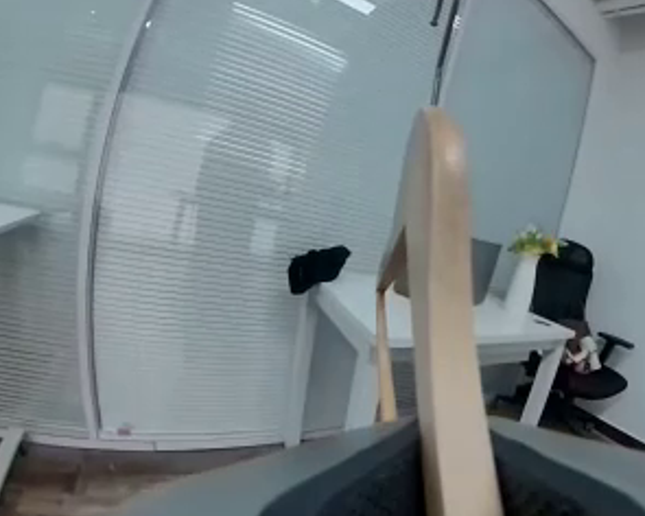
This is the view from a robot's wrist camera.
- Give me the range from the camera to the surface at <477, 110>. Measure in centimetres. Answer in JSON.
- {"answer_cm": 129.7}
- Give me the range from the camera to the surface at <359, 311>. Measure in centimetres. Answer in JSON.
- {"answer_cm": 80.2}
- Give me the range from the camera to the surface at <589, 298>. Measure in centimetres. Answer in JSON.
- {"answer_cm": 154.9}
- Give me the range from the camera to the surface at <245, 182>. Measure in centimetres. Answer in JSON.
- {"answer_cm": 111.0}
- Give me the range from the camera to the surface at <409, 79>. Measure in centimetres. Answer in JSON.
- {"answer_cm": 118.2}
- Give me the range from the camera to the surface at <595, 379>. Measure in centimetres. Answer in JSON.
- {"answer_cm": 121.1}
